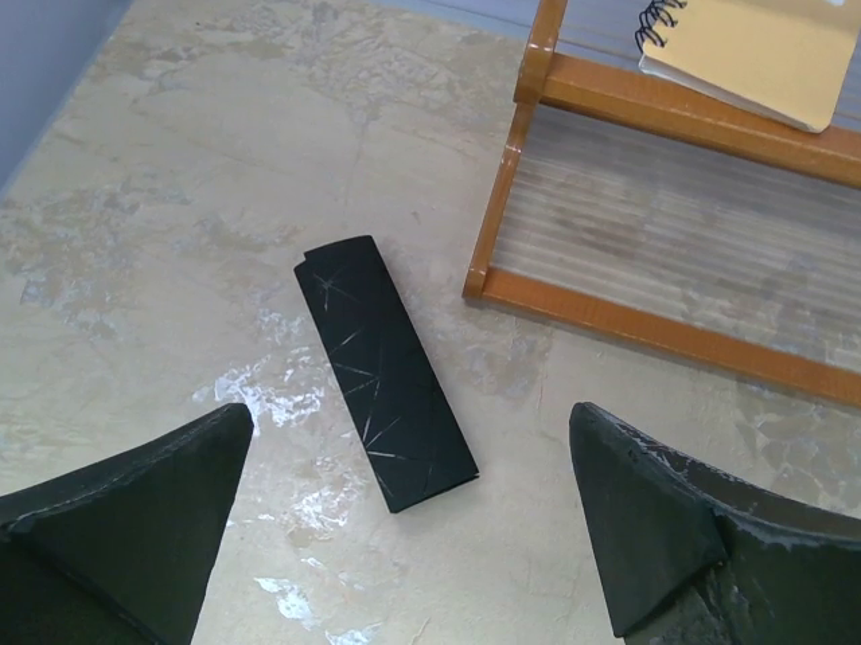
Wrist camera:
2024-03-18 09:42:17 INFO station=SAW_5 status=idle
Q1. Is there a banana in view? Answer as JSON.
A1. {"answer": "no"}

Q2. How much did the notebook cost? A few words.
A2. Can't tell from the photo

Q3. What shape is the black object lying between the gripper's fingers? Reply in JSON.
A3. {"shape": "rectangular"}

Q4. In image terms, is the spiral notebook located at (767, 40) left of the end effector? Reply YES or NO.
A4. NO.

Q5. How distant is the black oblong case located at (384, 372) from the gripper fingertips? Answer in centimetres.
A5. 15.0

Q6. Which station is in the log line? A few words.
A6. SAW_5

